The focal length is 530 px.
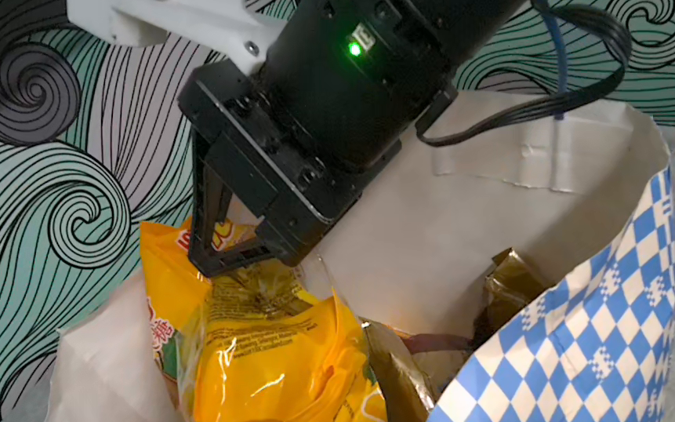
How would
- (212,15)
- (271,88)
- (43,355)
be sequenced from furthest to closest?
(43,355) > (212,15) > (271,88)

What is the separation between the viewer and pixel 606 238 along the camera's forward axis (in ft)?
0.930

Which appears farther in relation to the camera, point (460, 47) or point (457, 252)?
point (457, 252)

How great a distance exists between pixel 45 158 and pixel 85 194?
2.33 inches

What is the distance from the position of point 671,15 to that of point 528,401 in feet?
2.128

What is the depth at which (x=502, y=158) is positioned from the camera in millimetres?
317

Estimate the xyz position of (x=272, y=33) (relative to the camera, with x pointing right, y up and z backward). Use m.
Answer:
(-0.025, 0.062, -0.225)

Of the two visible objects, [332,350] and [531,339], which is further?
[332,350]

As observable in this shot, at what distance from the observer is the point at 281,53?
0.202 metres

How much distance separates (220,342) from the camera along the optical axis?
214 mm

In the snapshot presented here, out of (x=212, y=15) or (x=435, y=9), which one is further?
(x=212, y=15)

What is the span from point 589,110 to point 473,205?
3.69 inches

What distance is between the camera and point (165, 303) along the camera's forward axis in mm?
270

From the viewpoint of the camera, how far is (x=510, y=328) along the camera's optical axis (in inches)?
6.91

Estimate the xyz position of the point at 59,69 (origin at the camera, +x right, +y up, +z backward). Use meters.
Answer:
(-0.310, 0.139, -0.651)

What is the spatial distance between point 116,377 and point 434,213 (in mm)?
220

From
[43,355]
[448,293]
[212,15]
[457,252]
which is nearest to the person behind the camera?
[212,15]

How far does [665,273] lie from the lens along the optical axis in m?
0.229

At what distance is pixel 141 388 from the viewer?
10.95 inches

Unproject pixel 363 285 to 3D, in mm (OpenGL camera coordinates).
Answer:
(21, -58, -419)

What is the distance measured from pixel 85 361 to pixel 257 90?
152mm

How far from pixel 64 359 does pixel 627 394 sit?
257mm

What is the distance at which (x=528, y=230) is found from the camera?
1.075ft
